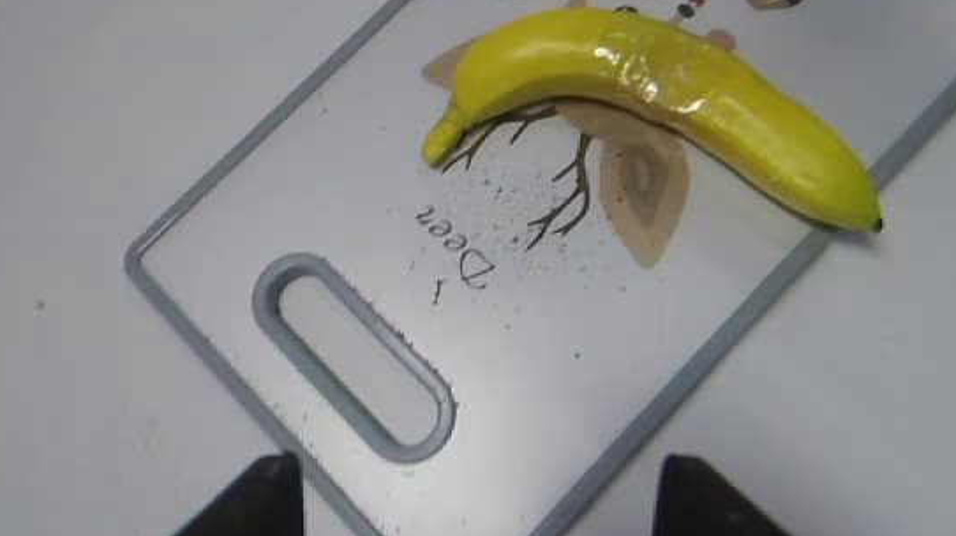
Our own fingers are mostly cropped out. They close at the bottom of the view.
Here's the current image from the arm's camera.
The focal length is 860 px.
Q1. Relative move from jaws to the banana?
A1. 6.3cm right, 3.8cm up, 26.0cm forward

